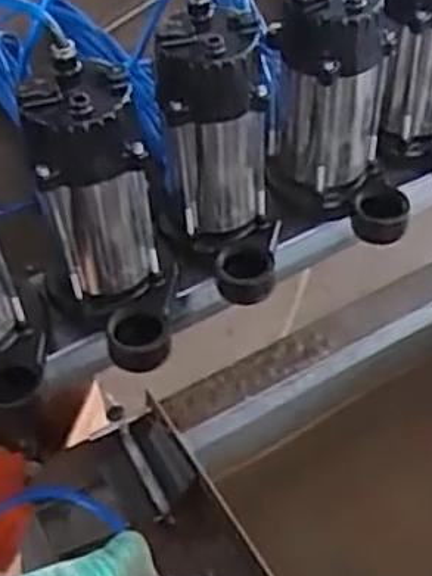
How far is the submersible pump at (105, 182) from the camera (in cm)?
71.1
